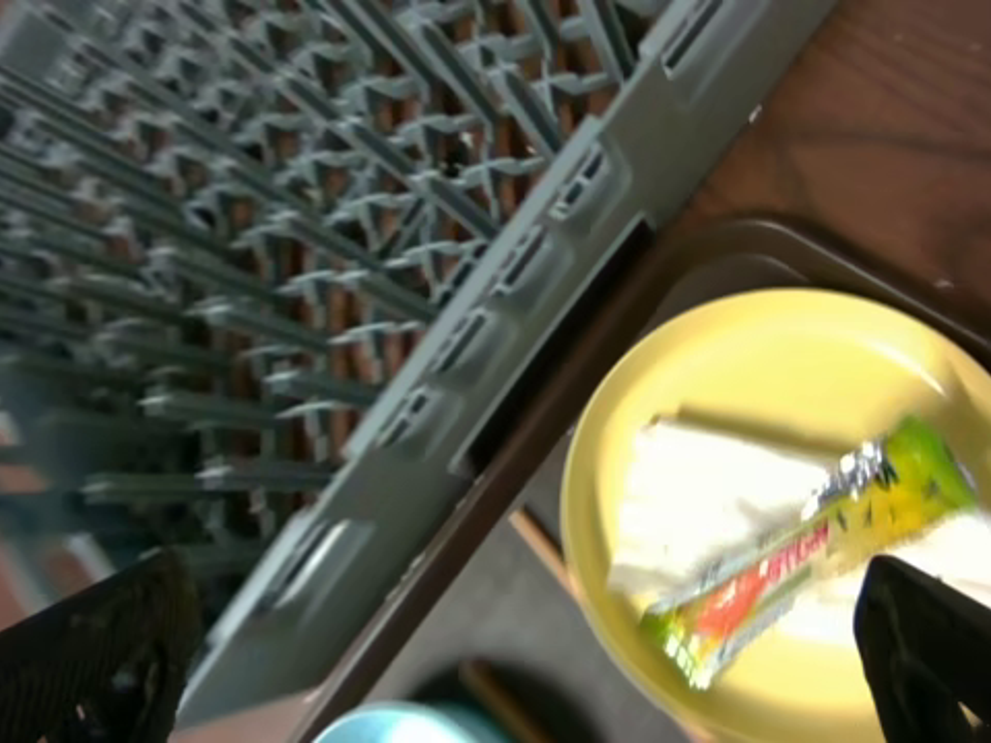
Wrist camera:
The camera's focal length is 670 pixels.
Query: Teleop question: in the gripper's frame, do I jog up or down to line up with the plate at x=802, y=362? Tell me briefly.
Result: Go down.
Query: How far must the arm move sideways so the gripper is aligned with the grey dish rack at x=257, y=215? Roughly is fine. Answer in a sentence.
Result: The lateral offset of the grey dish rack at x=257, y=215 from the gripper fingertips is 7 in to the left.
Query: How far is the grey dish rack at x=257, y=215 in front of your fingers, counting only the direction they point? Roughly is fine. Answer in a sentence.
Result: The along-axis distance from the fingertips to the grey dish rack at x=257, y=215 works out to 14 in.
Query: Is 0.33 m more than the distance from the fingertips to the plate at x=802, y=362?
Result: yes
